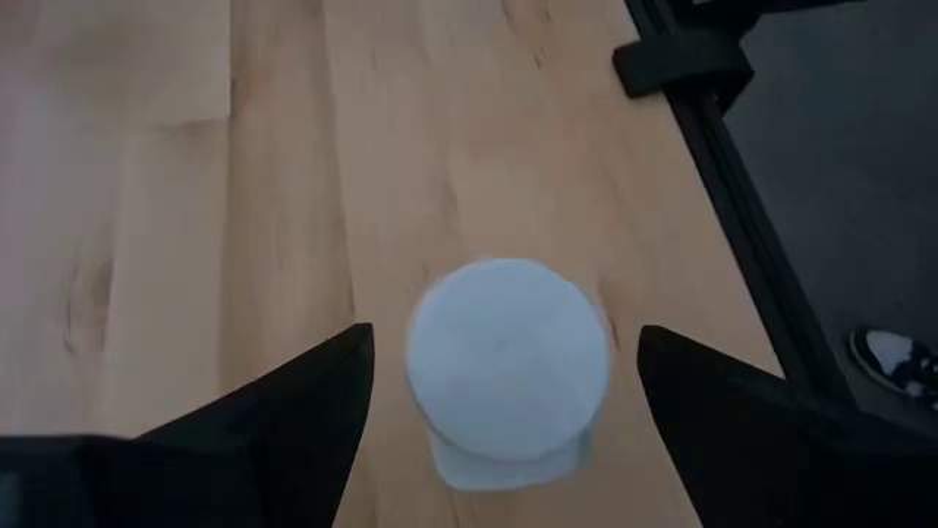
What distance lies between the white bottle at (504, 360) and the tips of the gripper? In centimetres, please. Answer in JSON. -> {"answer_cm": 2.3}
